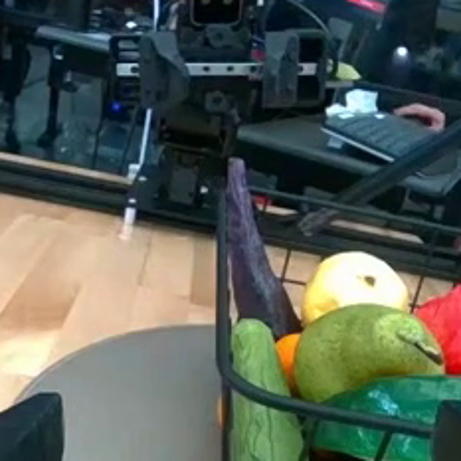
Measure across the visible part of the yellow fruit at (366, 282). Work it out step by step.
True span: about 6.7 cm
Opposite edges: (305, 291), (401, 277)
Span in the image = sqrt((401 - 305)^2 + (291 - 277)^2) = 97 px
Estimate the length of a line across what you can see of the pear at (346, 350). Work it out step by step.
True span: about 7.1 cm
Opposite edges: (295, 363), (428, 331)
Span in the image = sqrt((428 - 295)^2 + (363 - 331)^2) = 137 px
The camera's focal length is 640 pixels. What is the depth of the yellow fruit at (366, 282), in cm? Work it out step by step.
Distance = focal length * true span / span in the image = 640 * 6.7 / 97 = 44.2 cm
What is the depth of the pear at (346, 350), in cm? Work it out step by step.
Distance = focal length * true span / span in the image = 640 * 7.1 / 137 = 33.2 cm
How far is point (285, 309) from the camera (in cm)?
44.9
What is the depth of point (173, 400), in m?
0.433
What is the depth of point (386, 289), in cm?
43.3
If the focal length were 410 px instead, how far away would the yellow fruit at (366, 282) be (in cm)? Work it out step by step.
Distance = focal length * true span / span in the image = 410 * 6.7 / 97 = 28.3 cm
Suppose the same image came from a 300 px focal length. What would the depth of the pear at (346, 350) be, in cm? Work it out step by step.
Distance = focal length * true span / span in the image = 300 * 7.1 / 137 = 15.5 cm
